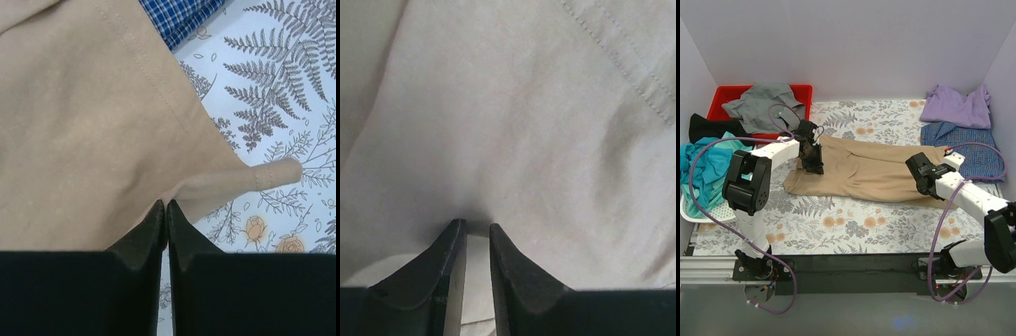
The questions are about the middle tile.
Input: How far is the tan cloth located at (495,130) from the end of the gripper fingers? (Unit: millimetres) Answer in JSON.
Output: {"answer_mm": 43}
